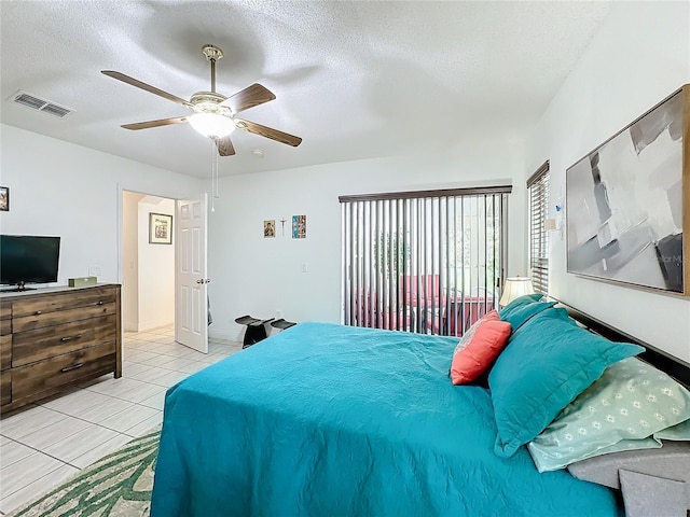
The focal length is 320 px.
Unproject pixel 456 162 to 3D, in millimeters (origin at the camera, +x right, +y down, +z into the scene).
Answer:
(1297, -1122, 3664)

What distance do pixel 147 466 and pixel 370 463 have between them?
1.70 metres

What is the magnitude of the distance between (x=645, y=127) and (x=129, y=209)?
640cm

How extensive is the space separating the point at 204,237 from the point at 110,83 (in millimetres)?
2260

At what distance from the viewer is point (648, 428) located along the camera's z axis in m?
0.90

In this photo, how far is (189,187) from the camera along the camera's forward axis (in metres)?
4.98

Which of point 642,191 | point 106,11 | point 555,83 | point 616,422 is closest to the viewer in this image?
point 616,422

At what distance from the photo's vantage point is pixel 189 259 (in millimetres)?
4520

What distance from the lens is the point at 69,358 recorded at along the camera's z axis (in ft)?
9.90

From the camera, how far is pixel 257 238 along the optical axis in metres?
4.80

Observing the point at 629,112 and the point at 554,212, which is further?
the point at 554,212

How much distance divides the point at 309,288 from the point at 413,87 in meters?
2.91

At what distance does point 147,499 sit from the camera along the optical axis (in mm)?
1754

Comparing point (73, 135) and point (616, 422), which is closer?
point (616, 422)

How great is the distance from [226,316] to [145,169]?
94.2 inches

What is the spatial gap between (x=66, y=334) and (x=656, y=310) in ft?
14.0

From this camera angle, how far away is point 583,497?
944 millimetres

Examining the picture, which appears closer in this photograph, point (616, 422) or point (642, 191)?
point (616, 422)

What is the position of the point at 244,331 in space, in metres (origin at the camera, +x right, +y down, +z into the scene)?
(-1.56, 1.13, 4.88)

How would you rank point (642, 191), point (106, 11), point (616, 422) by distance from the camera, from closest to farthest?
point (616, 422) → point (642, 191) → point (106, 11)

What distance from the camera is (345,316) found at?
427 cm

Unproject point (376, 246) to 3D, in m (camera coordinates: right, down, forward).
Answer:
(0.41, -0.16, 4.05)

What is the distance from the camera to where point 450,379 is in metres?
1.60
